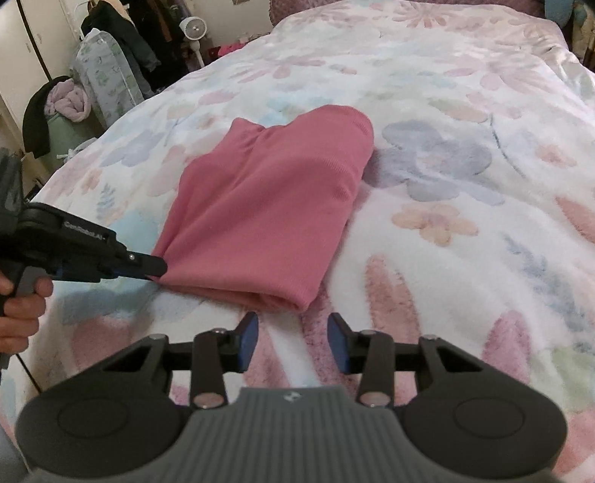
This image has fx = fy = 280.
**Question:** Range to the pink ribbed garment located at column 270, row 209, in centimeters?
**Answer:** 26 cm.

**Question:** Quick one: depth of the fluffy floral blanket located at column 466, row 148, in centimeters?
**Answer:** It's roughly 31 cm from the lens.

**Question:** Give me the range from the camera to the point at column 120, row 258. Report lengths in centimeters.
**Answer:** The depth is 20 cm.

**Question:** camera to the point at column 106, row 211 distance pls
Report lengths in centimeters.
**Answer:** Maybe 39 cm.

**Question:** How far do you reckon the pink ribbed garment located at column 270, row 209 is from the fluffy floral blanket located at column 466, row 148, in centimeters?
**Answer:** That's roughly 27 cm.

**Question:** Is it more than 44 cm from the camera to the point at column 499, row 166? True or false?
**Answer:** false

